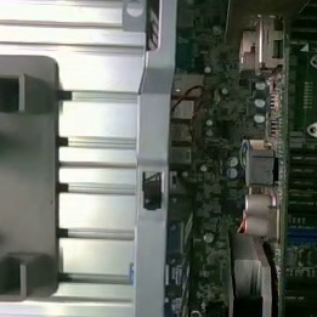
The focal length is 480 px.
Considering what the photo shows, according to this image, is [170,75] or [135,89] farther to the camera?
[135,89]

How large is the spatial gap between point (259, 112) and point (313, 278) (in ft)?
0.48

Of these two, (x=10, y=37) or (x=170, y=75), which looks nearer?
(x=170, y=75)

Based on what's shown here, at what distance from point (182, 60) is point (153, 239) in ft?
0.61

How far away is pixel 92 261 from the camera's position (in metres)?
0.43

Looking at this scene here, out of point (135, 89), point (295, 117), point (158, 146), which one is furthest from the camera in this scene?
point (135, 89)

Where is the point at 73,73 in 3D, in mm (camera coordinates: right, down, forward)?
(-71, -73, 428)

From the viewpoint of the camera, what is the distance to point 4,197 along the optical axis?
1.424ft

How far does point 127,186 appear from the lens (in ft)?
1.39

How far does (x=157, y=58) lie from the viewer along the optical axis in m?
0.26

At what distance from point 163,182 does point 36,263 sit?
205mm

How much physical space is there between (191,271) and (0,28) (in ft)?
0.86

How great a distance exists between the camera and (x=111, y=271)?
1.404 ft

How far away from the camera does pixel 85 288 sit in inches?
17.02

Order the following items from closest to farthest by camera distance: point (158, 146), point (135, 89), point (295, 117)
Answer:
point (158, 146) → point (295, 117) → point (135, 89)

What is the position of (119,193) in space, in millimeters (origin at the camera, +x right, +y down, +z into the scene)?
(-33, 31, 425)

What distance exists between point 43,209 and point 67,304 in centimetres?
8.7

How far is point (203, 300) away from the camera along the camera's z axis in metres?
0.40

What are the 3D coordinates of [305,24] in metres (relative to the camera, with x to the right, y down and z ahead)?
(0.119, -0.109, 0.378)

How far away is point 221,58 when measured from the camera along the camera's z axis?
0.39m

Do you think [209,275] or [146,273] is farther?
[209,275]

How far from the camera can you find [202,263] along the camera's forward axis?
398 millimetres

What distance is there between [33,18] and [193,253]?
0.24 metres
